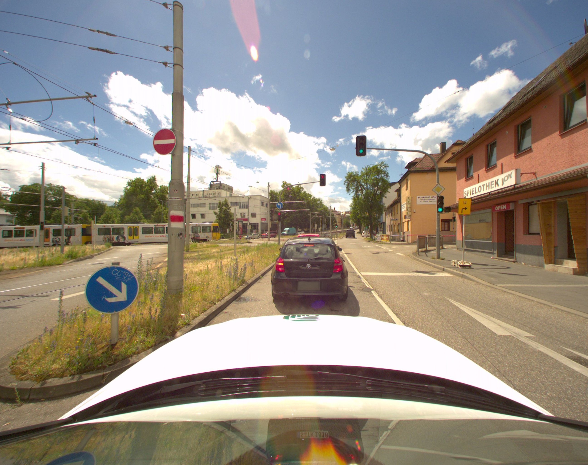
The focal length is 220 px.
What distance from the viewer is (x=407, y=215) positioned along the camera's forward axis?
2578cm

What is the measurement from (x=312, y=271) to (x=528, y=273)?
768 centimetres

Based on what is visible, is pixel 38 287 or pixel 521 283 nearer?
pixel 521 283

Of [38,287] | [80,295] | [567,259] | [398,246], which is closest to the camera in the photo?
[80,295]

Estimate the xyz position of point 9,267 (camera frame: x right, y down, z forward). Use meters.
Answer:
(-12.76, 1.59, 9.74)

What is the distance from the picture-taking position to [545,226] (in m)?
8.14

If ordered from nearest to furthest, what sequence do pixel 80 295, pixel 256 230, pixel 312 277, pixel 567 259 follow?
pixel 312 277 → pixel 80 295 → pixel 567 259 → pixel 256 230

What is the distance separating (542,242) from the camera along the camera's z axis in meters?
8.16

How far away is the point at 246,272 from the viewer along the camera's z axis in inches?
287

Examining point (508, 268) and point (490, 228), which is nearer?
point (508, 268)

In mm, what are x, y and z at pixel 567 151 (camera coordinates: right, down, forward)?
(9217, -2697, 7540)

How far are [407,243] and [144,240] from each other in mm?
38455

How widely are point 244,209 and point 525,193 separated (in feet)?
221

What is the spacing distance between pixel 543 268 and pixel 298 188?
230 feet

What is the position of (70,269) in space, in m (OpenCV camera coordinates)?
(-10.27, 1.69, 9.94)

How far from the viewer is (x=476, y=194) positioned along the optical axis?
449 inches

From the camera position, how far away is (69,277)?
7925 millimetres

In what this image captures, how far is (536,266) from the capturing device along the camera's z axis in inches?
335

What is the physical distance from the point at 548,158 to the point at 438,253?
21.5ft

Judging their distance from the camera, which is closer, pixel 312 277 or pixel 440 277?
pixel 312 277

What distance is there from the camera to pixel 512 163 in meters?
10.0

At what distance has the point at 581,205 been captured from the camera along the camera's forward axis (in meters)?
6.96

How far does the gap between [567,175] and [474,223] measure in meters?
7.16
